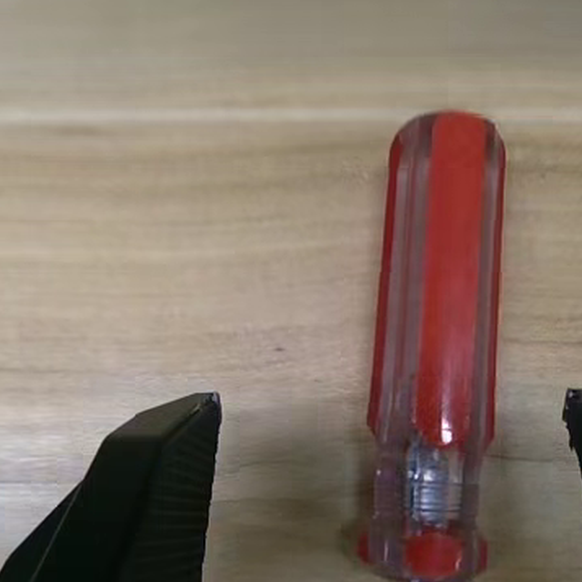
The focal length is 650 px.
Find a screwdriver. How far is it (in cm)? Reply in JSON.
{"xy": [432, 392], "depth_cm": 11.4}
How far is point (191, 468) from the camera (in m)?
0.09
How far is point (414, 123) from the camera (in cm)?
12.8
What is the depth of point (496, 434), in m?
0.13
